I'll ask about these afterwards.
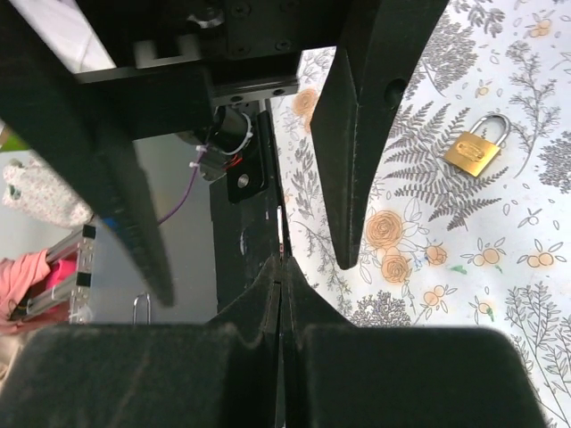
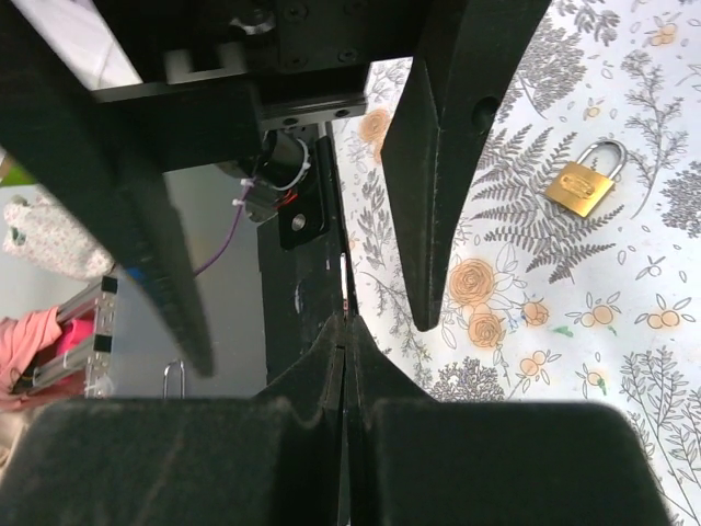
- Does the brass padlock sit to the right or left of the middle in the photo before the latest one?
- right
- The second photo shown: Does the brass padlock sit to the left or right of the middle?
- right
